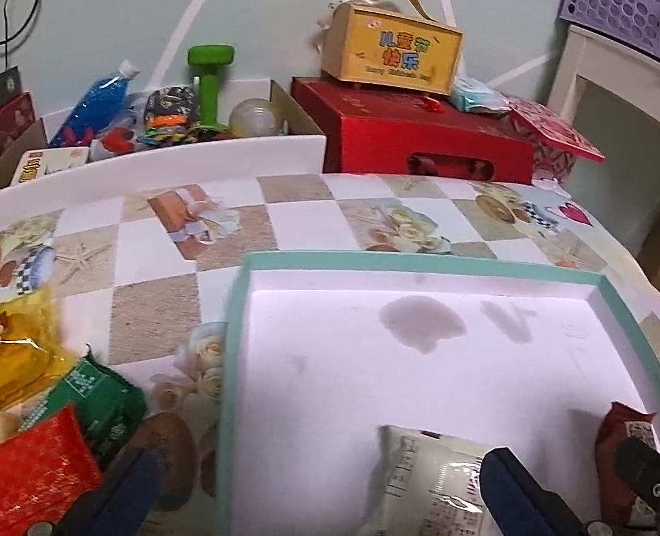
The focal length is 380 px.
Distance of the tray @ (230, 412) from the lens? Roughly 15.4 centimetres from the viewpoint.
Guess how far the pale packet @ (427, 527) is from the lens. About 12.3 centimetres from the camera.
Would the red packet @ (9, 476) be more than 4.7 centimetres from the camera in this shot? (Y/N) Y
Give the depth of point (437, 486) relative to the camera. Its depth is about 13.5 centimetres.
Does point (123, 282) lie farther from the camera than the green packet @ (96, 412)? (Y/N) Y
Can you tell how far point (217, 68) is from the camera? Depth: 52.0 centimetres.
